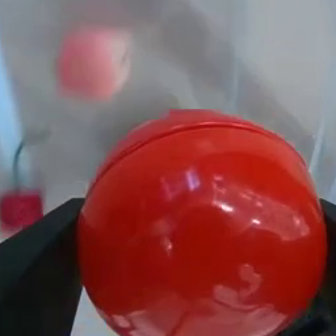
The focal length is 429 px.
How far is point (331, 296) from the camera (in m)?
0.094
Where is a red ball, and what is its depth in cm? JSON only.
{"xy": [199, 231], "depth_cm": 7.9}
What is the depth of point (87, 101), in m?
0.201
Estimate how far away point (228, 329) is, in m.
0.084
